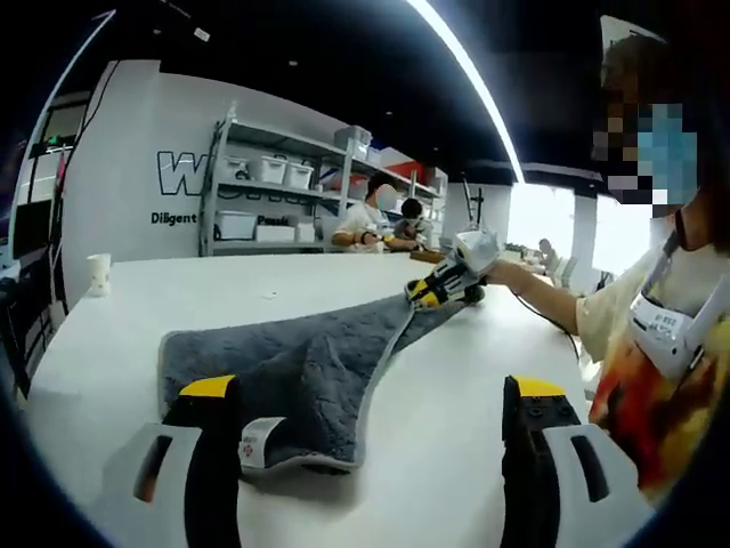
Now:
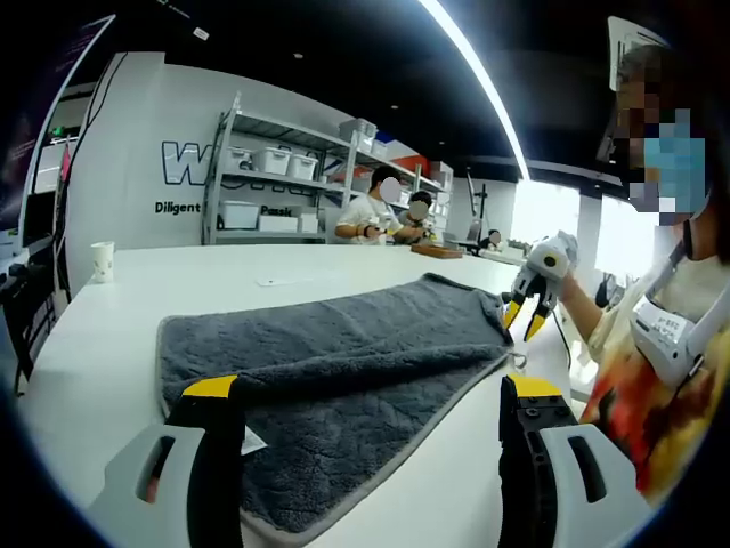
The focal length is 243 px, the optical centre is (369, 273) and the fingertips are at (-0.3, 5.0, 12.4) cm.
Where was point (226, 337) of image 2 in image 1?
[232, 353]
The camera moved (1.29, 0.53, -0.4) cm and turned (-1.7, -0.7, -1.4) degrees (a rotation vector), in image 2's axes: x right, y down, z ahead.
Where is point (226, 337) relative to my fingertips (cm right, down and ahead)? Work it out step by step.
In image 1: (232, 353)
Lens distortion: too large to triangulate
Estimated depth ≈ 25.7 cm
Right of the camera ≈ -17.9 cm
Down from the camera ≈ 7.9 cm
Offset = (right, down, depth) - fingertips = (-17.9, 7.9, 25.7) - (-0.3, 5.0, 12.4) = (-17.6, 2.9, 13.3) cm
Between the fingers? no
